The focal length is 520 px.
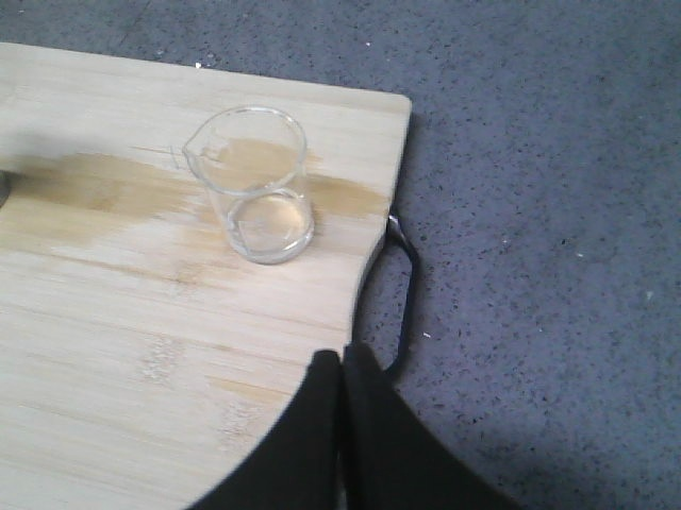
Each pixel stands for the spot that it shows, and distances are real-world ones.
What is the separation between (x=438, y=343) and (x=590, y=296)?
8.0 cm

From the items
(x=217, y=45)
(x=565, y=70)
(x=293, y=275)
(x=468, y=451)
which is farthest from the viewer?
(x=217, y=45)

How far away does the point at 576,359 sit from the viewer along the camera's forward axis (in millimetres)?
243

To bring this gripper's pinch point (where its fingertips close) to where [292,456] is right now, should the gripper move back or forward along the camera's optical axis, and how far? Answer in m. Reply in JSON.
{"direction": "back", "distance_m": 0.044}

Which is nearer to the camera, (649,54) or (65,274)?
(65,274)

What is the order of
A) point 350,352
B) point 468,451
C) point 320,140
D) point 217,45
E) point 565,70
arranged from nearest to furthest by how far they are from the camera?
point 350,352, point 468,451, point 320,140, point 565,70, point 217,45

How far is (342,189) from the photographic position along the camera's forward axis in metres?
0.278

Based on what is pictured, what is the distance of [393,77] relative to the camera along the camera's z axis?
350mm

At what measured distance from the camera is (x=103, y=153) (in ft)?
0.972

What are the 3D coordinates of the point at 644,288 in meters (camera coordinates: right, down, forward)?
(0.149, 0.022, 0.261)

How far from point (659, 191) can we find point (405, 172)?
140 millimetres

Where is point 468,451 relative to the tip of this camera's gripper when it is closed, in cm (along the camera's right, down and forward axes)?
(5.2, 5.7, 10.6)

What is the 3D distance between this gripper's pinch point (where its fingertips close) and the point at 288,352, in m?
0.116

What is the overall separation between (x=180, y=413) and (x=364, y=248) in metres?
0.111

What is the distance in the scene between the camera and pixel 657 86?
338 millimetres

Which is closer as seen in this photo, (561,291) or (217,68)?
(561,291)

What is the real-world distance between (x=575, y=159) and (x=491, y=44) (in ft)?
0.367

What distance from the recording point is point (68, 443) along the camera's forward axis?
212 mm

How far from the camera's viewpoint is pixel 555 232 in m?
0.281

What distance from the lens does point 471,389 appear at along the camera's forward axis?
9.33 inches

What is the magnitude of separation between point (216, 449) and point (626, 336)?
0.192 metres

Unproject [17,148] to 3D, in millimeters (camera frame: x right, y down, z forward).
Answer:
(-187, -55, 300)

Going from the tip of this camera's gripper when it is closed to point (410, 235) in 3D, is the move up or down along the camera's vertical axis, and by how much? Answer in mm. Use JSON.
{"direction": "up", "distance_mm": 36}

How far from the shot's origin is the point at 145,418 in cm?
21.6

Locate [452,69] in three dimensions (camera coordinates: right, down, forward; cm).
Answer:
(7.3, -11.7, 35.3)

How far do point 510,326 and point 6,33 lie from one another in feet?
1.332

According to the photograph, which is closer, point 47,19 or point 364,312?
point 364,312
